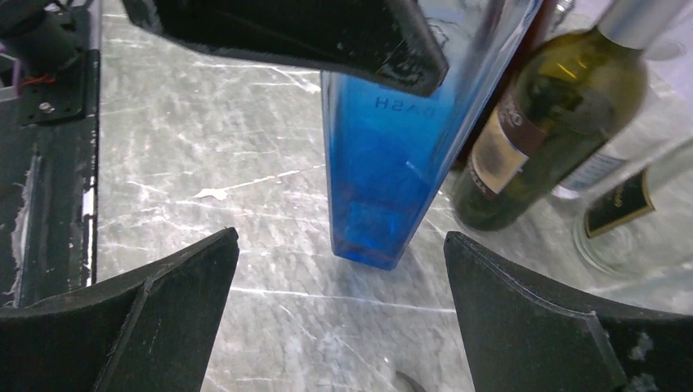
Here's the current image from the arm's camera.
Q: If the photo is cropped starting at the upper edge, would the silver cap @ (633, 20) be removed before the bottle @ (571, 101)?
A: yes
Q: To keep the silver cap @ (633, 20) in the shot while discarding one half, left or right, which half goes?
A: left
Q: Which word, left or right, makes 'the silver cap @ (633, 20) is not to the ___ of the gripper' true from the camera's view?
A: left
